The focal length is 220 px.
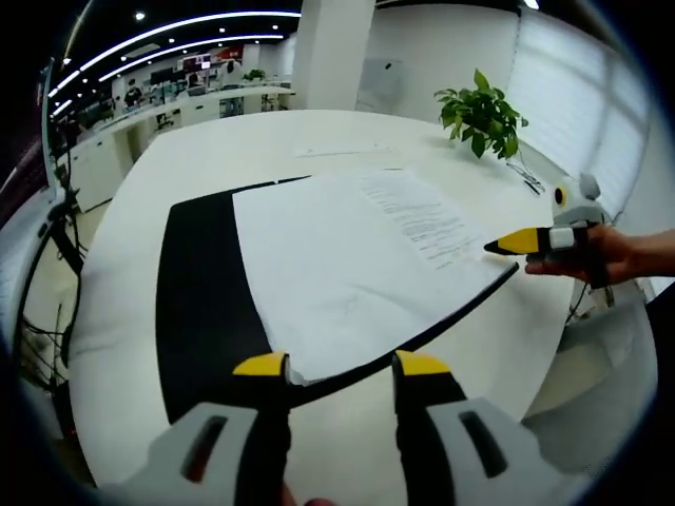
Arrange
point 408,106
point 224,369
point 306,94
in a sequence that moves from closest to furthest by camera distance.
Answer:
point 224,369 < point 306,94 < point 408,106

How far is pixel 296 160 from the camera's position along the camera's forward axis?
0.427 m

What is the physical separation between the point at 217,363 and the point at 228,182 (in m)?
0.303

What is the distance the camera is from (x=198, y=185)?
0.330 m

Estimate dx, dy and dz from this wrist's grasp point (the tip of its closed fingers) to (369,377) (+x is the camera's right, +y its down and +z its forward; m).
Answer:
(0.021, 0.044, 0.045)

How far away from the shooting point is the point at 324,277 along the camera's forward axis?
0.730 feet

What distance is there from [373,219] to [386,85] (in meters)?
3.334

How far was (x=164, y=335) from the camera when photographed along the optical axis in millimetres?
150

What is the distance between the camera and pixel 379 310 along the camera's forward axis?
0.201 meters

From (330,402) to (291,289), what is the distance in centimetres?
11.0

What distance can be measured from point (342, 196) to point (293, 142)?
289mm

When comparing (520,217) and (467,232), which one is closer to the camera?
(467,232)

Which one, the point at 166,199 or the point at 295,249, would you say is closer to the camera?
the point at 295,249

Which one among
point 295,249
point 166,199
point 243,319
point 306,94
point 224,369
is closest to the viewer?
point 224,369

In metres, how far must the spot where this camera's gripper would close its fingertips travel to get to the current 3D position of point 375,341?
0.072

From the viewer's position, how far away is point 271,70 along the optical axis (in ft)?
14.872

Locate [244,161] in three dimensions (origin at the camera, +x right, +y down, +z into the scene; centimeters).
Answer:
(-20.0, -19.1, 40.7)

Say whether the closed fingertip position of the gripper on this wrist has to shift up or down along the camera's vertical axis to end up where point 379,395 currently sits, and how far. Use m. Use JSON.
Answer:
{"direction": "down", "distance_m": 0.056}

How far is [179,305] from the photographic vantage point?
176mm

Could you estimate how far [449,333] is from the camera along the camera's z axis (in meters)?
0.195

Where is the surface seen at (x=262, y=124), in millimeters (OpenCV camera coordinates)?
(-268, -442, 640)

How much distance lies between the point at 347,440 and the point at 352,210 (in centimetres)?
27.4

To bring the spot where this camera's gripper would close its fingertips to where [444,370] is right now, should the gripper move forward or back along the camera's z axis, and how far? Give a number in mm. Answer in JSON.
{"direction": "back", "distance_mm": 39}

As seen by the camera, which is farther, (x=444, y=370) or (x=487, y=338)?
(x=487, y=338)

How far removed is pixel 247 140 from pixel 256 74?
5.475 m

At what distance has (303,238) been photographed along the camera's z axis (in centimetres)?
25.9

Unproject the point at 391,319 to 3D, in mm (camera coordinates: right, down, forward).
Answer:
(48, 61, 195)
